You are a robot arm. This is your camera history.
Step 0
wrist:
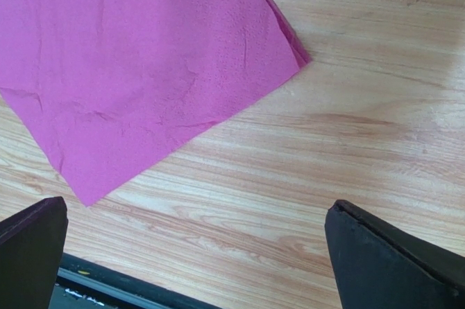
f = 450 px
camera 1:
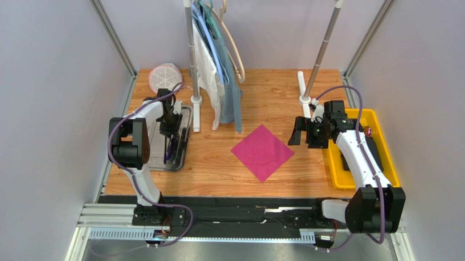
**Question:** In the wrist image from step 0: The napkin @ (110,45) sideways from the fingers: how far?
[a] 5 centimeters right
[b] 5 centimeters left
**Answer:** [b] 5 centimeters left

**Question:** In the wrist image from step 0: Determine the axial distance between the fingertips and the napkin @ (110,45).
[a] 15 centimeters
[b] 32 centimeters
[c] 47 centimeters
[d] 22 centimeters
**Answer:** [a] 15 centimeters

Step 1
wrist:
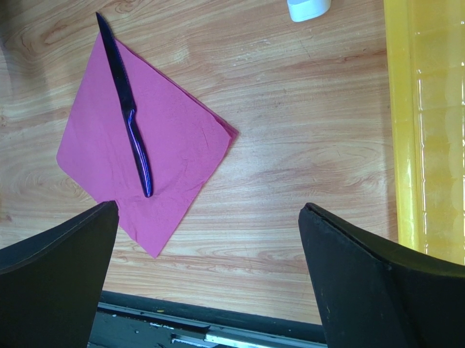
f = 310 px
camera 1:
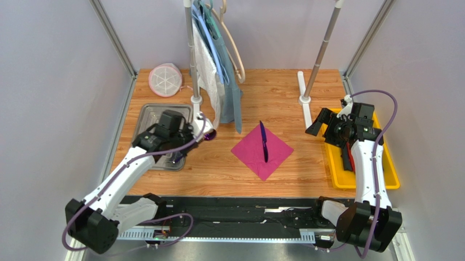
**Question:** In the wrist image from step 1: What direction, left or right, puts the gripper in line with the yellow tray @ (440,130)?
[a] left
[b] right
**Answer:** [b] right

